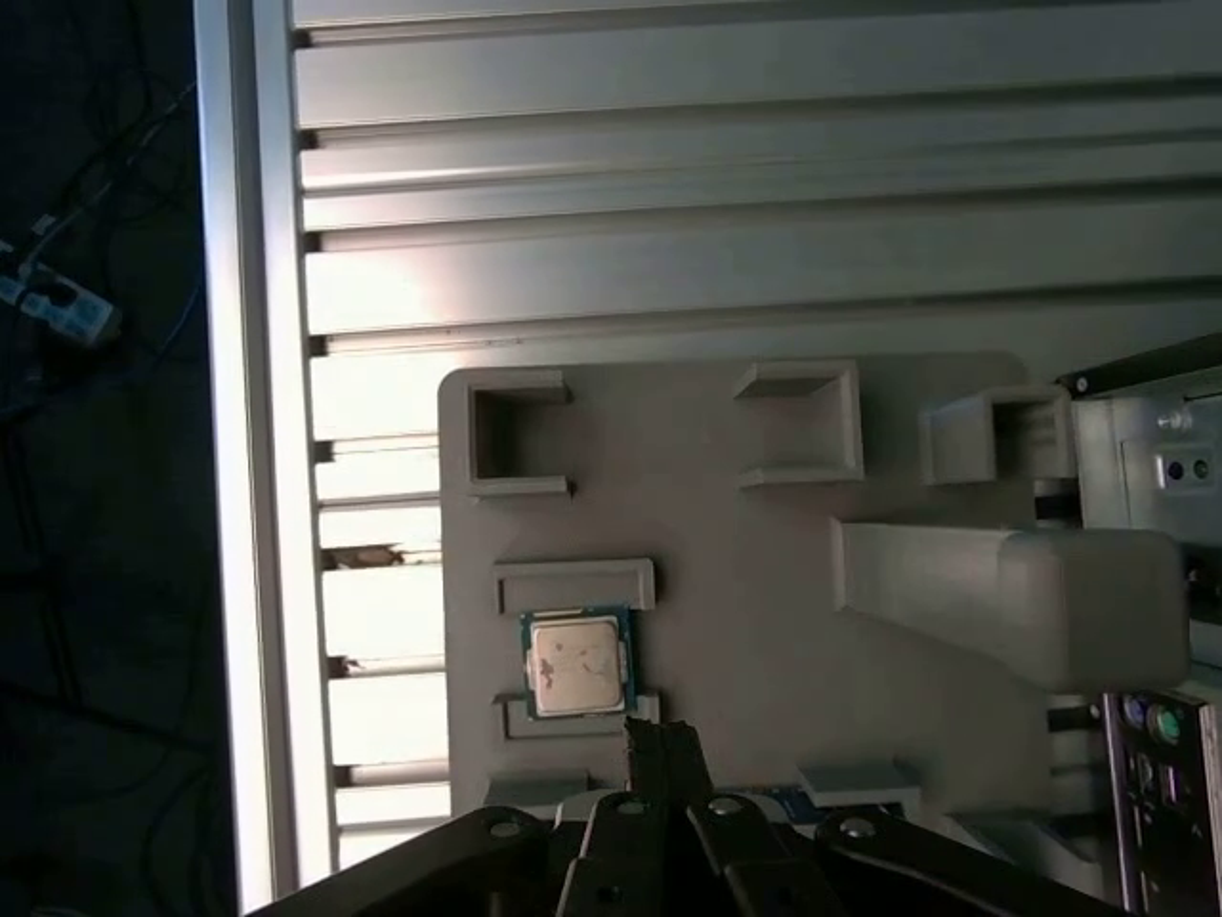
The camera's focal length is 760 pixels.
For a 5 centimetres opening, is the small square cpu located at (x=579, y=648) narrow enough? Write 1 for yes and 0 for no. 1
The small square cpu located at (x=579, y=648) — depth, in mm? 259 millimetres or so.
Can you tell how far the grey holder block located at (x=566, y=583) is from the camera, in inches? Looks like 10.4 inches.
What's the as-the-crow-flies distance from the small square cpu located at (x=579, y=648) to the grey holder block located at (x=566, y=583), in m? 0.023 metres
